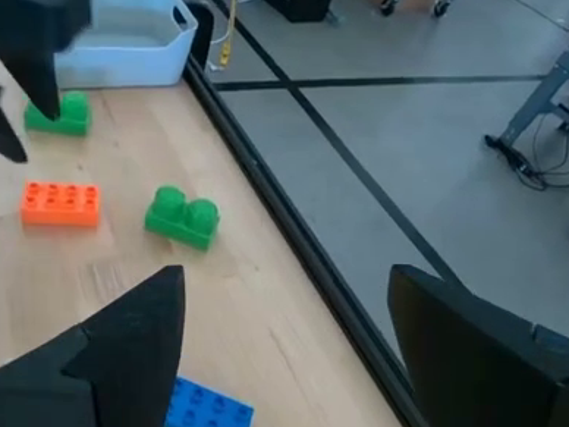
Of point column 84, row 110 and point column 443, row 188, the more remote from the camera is point column 443, row 188.
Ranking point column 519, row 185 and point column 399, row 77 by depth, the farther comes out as point column 399, row 77.
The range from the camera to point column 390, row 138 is 2.3 meters.
